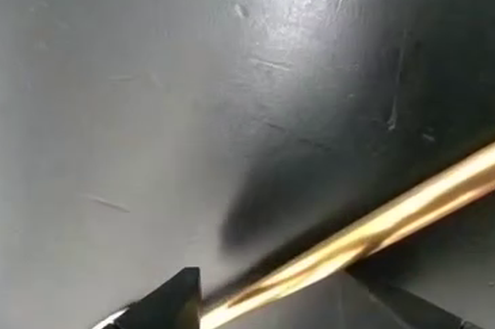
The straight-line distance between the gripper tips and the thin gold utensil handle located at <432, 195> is 43 millimetres.
